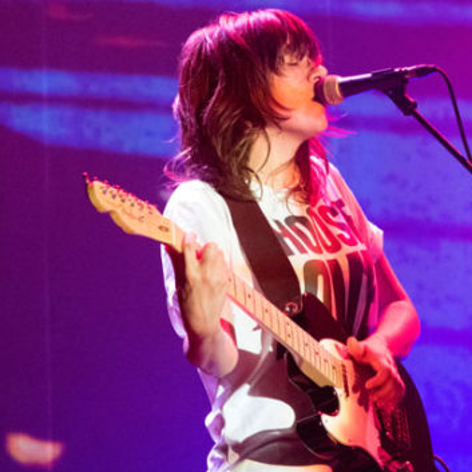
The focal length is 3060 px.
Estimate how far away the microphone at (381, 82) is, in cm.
531.7
